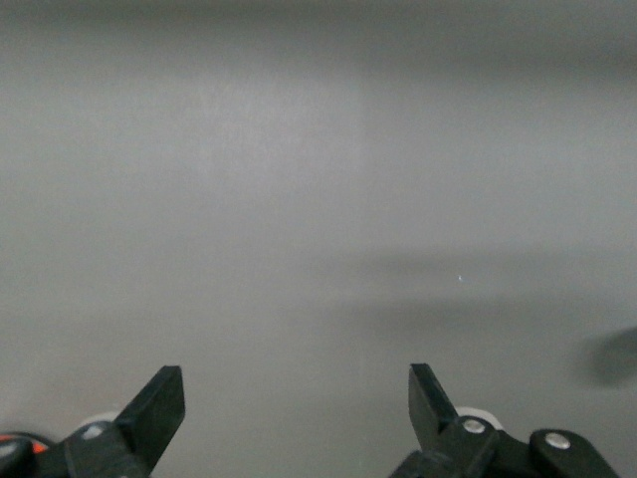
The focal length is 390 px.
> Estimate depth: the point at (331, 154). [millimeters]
About 513mm.
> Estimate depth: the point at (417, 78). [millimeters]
About 493mm.
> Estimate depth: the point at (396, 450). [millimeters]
About 589mm.
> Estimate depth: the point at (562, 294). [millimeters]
About 538mm.
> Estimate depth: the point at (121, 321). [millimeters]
About 563mm.
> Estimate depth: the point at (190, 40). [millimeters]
About 492mm.
